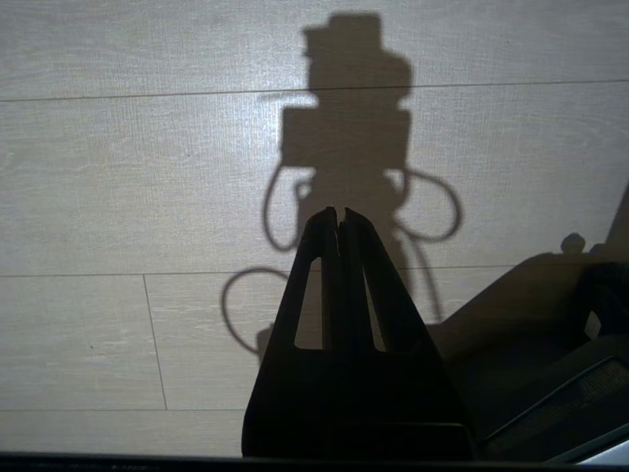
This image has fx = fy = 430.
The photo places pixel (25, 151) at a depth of 447 millimeters.
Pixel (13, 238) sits 479 millimeters from the camera.
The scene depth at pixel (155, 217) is 471 millimeters.
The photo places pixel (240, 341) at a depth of 522 millimeters.
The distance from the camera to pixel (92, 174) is 455 millimeters.
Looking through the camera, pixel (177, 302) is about 505 millimeters away.
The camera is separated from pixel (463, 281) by 498 millimeters.
